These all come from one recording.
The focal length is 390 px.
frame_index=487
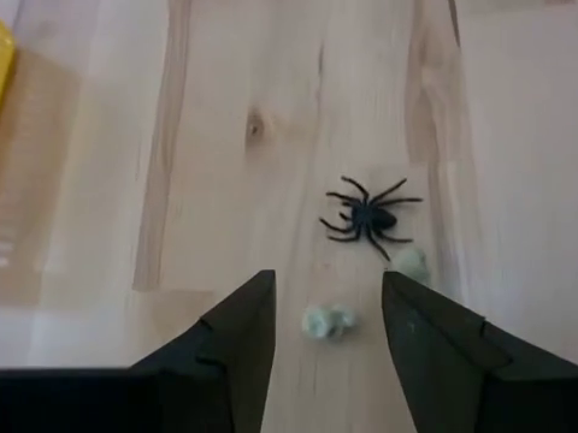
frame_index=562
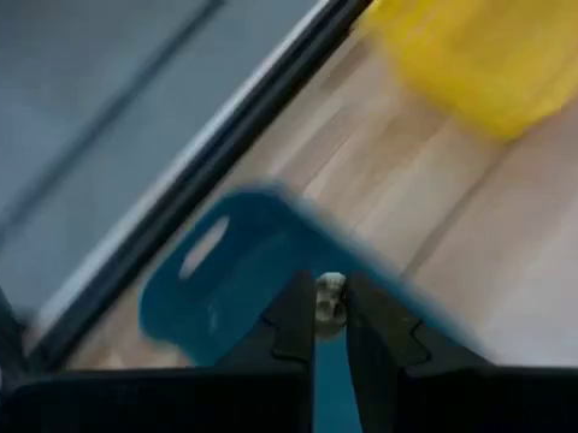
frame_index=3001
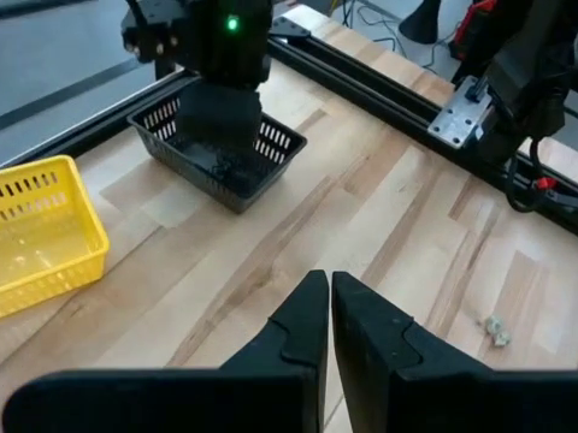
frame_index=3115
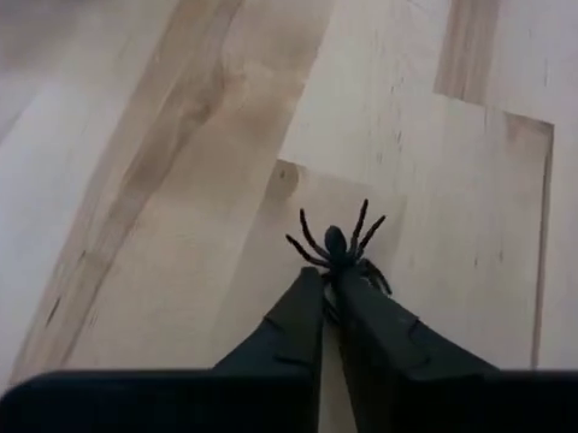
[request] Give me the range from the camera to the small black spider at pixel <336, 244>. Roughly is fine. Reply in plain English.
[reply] The distance between the camera and the small black spider at pixel <336, 244> comes out to 114 millimetres.
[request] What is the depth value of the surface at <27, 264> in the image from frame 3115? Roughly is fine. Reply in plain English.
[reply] The distance between the lens and the surface at <27, 264> in the image from frame 3115 is 113 millimetres.
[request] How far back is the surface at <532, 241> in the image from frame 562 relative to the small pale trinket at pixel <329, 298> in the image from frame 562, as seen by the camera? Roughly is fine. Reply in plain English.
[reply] The depth gap between the small pale trinket at pixel <329, 298> in the image from frame 562 and the farther surface at <532, 241> in the image from frame 562 is 99 millimetres.
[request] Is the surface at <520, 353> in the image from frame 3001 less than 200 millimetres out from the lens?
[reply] No.
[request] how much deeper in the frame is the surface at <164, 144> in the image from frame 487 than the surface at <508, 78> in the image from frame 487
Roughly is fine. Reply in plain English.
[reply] Relative to the surface at <508, 78> in the image from frame 487, the surface at <164, 144> in the image from frame 487 is further back by 28 millimetres.
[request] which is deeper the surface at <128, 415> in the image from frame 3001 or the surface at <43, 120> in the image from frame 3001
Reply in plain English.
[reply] Checking the surface at <128, 415> in the image from frame 3001 against the surface at <43, 120> in the image from frame 3001, the farther from the camera turns out to be the surface at <43, 120> in the image from frame 3001.
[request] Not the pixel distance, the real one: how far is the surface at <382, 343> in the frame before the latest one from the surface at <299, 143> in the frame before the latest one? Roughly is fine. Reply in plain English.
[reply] A straight line from the surface at <382, 343> in the frame before the latest one to the surface at <299, 143> in the frame before the latest one would be 370 millimetres long.
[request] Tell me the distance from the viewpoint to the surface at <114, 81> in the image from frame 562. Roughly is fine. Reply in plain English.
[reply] The estimated depth of the surface at <114, 81> in the image from frame 562 from the camera is 1421 millimetres.
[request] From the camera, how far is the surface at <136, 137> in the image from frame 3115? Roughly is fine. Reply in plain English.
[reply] The surface at <136, 137> in the image from frame 3115 appears at a camera distance of 129 millimetres.
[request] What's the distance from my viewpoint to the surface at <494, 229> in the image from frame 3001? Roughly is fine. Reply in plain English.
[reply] The depth at the surface at <494, 229> in the image from frame 3001 is 466 millimetres.
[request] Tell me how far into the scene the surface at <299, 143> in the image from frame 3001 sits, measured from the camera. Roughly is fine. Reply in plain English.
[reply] From where the picture was taken, the surface at <299, 143> in the image from frame 3001 is about 422 millimetres away.
